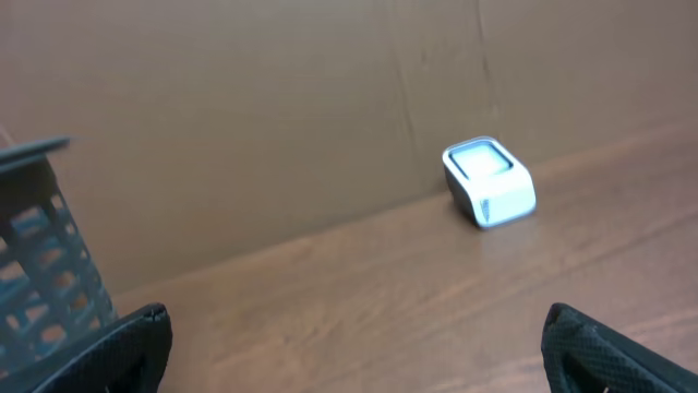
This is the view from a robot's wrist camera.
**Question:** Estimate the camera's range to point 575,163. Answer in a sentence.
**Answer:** Its depth is about 23.3 inches.

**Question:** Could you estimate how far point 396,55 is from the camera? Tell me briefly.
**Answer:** Estimated at 22.3 inches.

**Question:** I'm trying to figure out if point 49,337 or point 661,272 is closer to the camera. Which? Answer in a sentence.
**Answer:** Pretty sure it's point 49,337.

